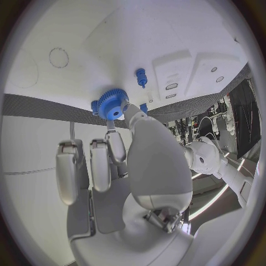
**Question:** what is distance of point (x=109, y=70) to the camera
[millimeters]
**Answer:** ~82 mm

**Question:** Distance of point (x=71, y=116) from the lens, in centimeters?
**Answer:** ~18.0 cm

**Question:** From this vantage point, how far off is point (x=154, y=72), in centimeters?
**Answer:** ~9.4 cm

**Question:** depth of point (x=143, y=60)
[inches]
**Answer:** ~3.0 in

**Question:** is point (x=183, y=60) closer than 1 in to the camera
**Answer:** no

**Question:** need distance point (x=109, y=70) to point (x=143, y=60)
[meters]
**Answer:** ~0.045 m

